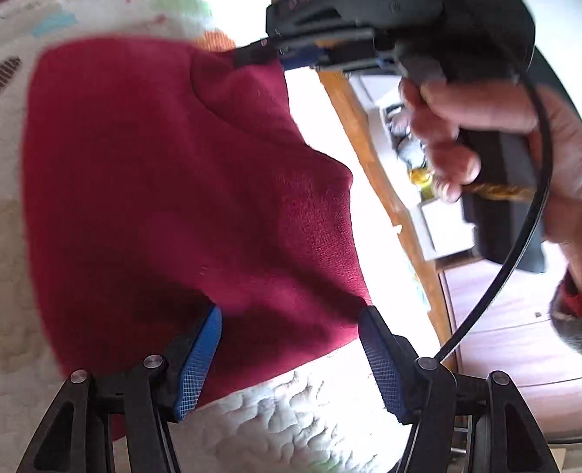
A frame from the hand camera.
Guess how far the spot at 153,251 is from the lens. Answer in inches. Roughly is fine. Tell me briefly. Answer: 5 inches from the camera.
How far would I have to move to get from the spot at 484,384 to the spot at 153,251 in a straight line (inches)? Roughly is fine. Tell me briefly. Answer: I get 6 inches.
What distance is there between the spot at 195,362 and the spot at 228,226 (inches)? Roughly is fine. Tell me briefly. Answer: About 3 inches, straight-line.
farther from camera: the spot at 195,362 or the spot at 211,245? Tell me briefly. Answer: The spot at 211,245 lies farther out.
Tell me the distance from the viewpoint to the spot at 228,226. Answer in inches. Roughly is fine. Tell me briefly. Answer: Maybe 6 inches.
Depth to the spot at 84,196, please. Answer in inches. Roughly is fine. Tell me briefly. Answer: 4 inches.
